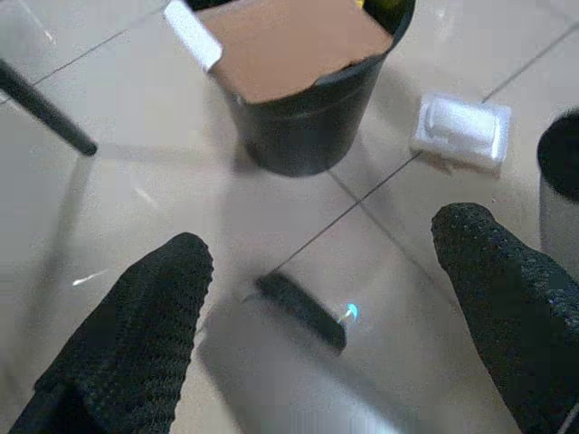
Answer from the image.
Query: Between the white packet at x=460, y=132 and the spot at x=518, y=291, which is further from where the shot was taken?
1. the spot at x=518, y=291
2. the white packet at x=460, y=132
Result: 2
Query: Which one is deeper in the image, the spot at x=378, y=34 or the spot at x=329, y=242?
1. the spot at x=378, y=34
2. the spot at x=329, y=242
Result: 2
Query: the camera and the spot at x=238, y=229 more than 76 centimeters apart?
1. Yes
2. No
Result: 2
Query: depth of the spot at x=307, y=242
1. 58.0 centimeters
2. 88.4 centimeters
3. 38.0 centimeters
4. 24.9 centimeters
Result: 1
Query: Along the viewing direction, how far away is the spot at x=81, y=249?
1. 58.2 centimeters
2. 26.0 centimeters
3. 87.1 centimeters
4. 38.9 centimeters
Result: 1
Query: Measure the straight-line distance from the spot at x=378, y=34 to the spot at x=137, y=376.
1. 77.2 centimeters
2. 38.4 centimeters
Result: 2
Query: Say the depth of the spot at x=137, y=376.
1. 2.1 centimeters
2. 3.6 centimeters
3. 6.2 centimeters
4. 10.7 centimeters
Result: 3
